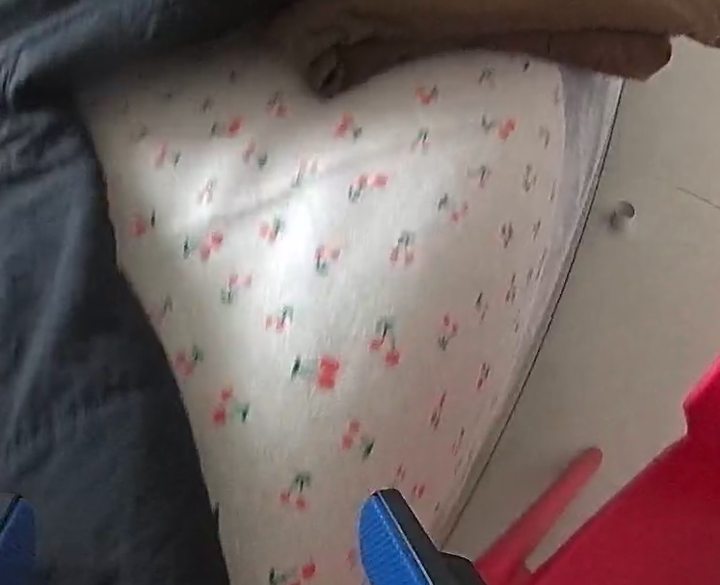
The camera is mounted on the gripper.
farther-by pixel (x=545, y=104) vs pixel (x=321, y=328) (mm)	58
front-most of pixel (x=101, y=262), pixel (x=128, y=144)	pixel (x=101, y=262)
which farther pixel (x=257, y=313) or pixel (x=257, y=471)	pixel (x=257, y=313)
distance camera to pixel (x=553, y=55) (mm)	323
